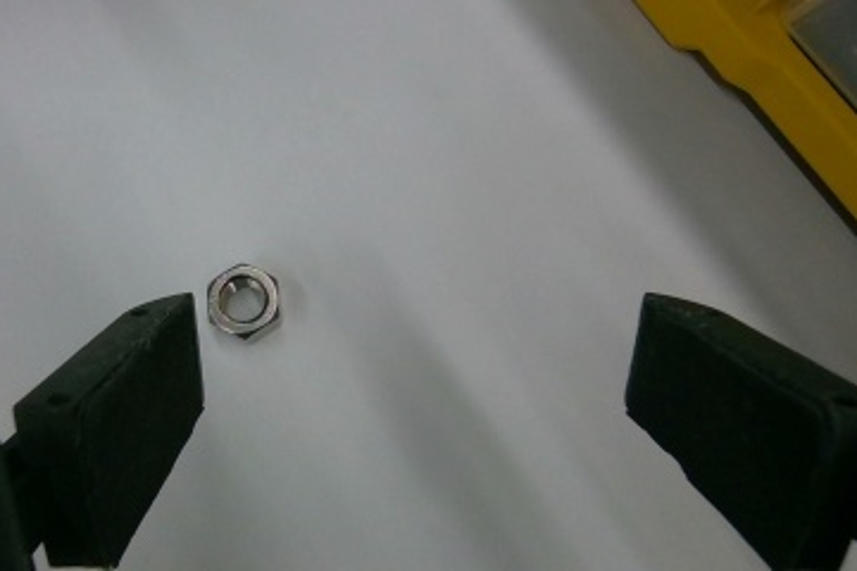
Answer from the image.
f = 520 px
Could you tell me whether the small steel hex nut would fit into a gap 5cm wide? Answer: yes
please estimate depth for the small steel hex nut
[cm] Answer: 15.9
